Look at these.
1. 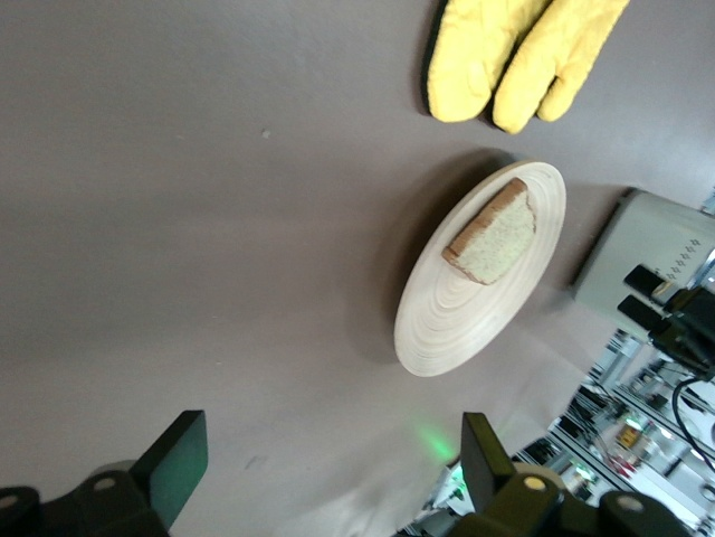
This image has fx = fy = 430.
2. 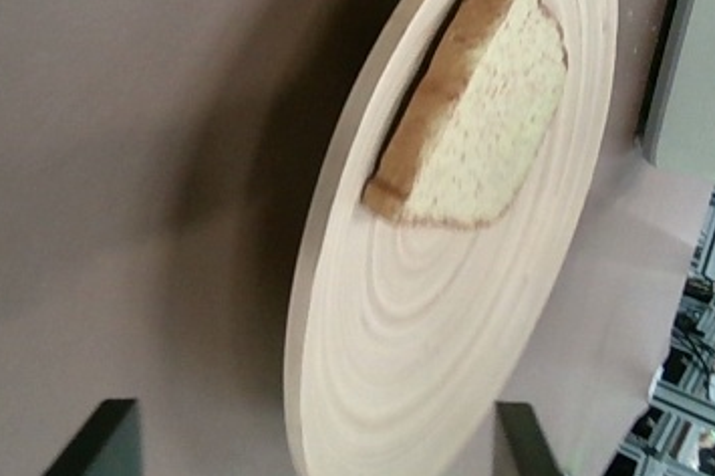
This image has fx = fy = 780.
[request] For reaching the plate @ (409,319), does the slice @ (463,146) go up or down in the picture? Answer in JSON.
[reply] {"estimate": "down"}
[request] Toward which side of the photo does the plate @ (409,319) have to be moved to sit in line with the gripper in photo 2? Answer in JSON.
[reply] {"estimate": "left"}
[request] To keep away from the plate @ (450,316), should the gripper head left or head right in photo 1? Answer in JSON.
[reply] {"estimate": "left"}
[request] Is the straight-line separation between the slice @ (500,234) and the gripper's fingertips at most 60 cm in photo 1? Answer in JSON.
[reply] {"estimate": true}
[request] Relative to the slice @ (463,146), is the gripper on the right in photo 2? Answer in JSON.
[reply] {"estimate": false}
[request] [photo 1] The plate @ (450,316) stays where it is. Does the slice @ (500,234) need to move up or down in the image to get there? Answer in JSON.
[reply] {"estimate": "down"}
